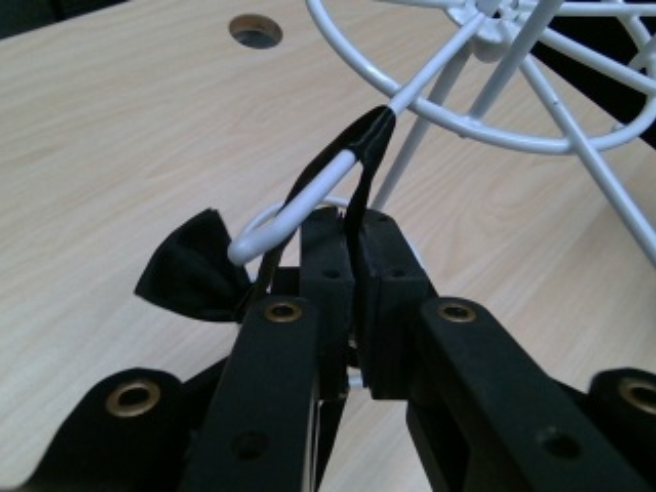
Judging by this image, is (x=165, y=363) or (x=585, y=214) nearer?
(x=165, y=363)

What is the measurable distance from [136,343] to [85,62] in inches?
9.26

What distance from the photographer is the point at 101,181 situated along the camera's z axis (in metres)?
0.296

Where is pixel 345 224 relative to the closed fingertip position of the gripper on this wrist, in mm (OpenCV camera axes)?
(-2, -7, 2)

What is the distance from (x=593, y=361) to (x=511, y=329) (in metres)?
0.064

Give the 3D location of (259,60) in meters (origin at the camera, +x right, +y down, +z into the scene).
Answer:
(-0.061, -0.163, 0.389)

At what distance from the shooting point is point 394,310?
0.086 metres

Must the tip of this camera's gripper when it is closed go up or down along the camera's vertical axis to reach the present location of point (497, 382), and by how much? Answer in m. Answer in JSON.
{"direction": "down", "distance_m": 0.016}

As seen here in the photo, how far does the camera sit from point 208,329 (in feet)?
0.873

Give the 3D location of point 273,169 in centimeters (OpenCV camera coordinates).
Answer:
(-4.1, -5.8, 33.5)

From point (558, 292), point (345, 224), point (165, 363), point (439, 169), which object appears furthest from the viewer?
point (439, 169)

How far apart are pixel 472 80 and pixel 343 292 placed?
16.54 inches

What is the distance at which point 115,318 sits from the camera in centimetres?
25.6

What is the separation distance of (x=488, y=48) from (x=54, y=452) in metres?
0.131

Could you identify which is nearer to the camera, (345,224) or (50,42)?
(345,224)

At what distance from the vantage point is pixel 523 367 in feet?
0.207

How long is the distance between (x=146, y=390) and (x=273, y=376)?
18 mm

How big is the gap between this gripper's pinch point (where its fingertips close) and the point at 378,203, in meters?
0.094

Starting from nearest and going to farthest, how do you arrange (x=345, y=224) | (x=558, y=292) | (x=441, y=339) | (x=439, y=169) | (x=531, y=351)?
(x=441, y=339) → (x=345, y=224) → (x=531, y=351) → (x=558, y=292) → (x=439, y=169)

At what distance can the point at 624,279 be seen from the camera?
0.365m

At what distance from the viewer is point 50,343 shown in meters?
0.241

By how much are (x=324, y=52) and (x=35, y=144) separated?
0.255 m

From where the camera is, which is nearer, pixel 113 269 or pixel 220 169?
pixel 113 269

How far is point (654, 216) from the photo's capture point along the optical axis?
16.14 inches

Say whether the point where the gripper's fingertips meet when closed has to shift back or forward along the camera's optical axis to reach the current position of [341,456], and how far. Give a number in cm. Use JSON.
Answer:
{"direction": "forward", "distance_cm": 13.7}

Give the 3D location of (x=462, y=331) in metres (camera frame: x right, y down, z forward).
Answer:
(0.021, 0.014, 0.071)

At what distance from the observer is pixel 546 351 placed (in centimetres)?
31.5
